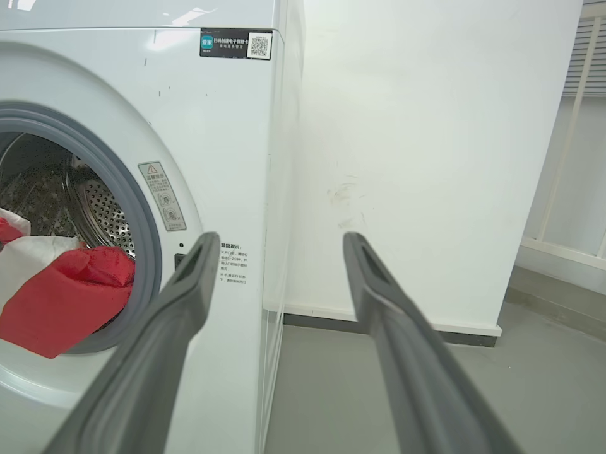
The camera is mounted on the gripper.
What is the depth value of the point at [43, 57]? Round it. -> Roughly 29 centimeters.
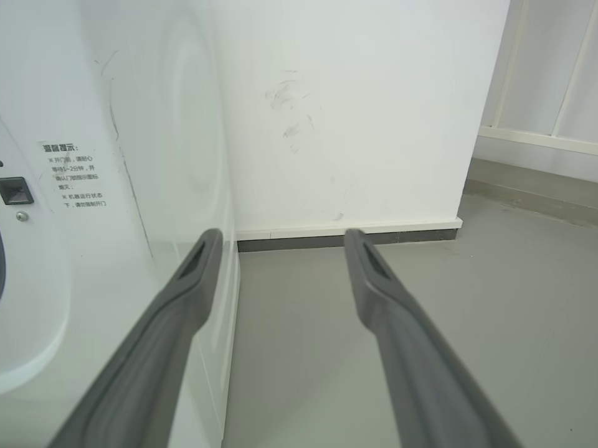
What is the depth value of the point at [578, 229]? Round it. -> Roughly 112 centimeters.
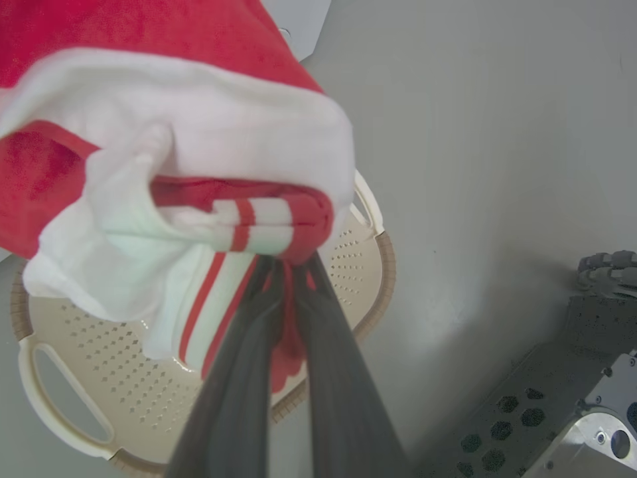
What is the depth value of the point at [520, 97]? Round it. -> Roughly 52 centimeters.
